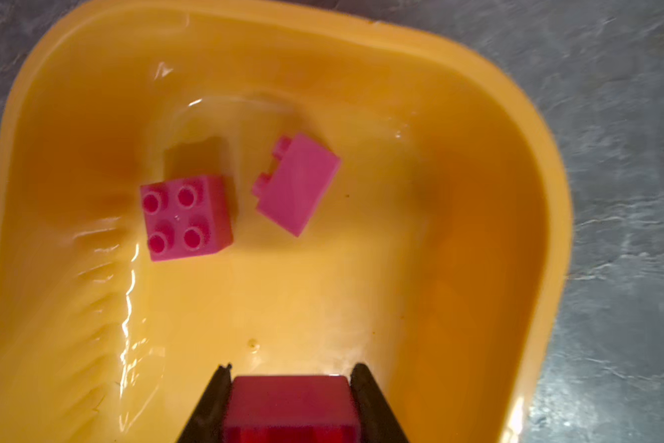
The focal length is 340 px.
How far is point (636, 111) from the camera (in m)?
0.138
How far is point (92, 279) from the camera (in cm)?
14.8
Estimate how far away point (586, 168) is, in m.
0.142
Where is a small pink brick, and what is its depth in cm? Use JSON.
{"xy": [291, 190], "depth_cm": 12.3}
